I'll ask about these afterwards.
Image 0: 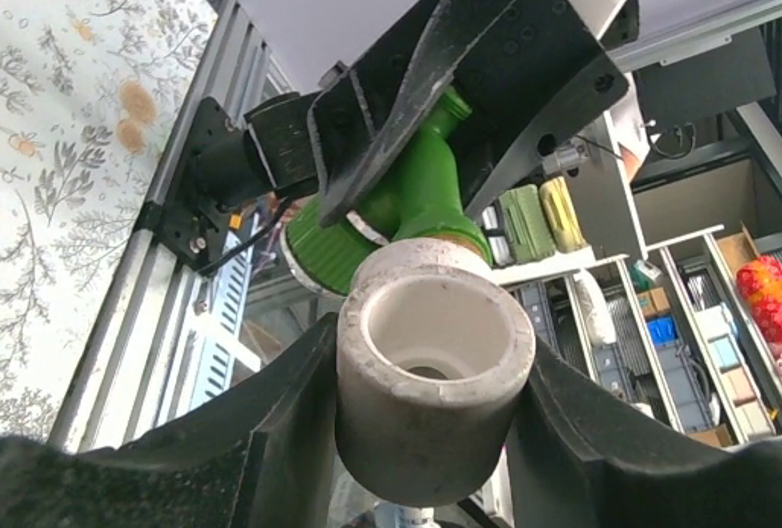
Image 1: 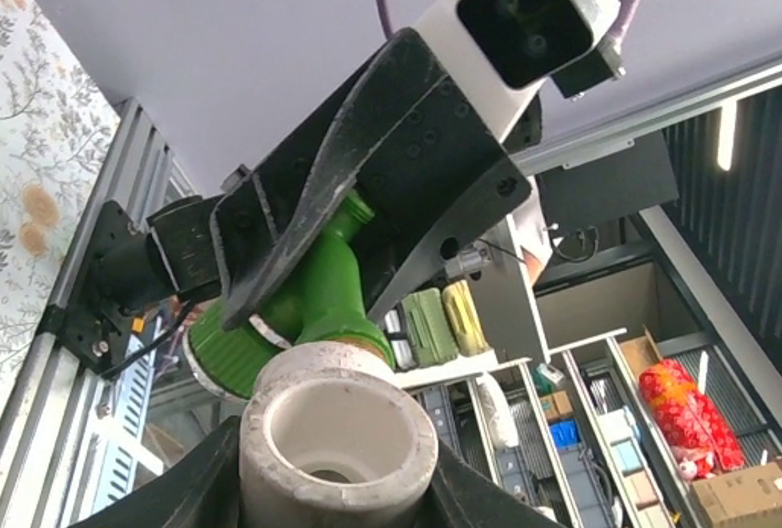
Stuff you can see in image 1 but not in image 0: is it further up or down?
up
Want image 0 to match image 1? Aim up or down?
up
